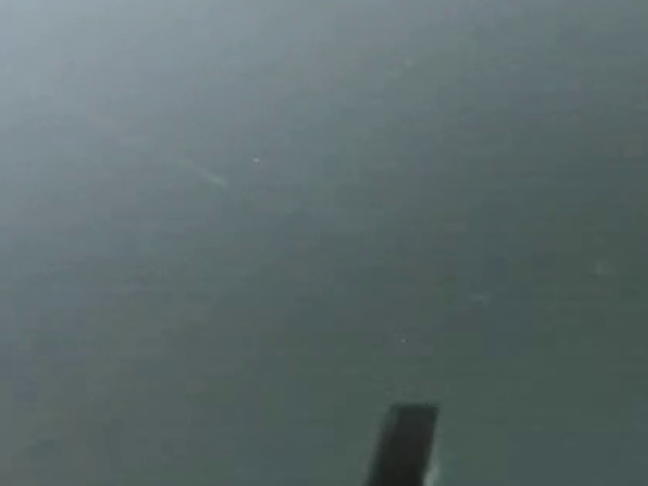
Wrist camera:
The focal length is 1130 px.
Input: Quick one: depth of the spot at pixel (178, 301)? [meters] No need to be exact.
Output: 0.66
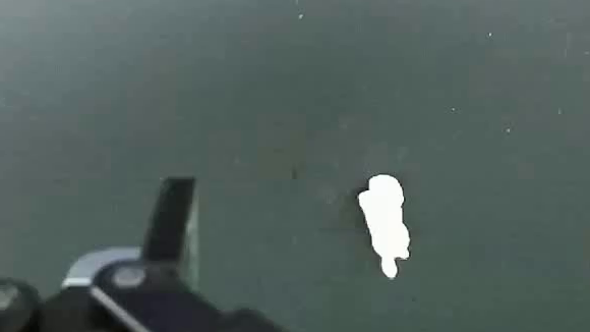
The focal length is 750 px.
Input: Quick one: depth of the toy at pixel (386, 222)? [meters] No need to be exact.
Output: 0.68
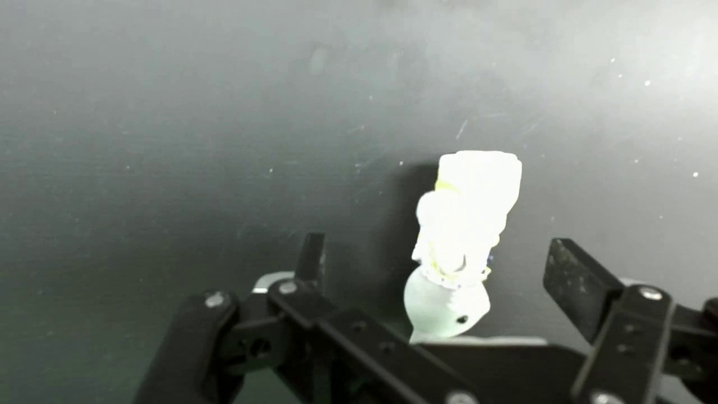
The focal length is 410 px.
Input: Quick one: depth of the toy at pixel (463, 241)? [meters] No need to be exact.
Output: 0.15
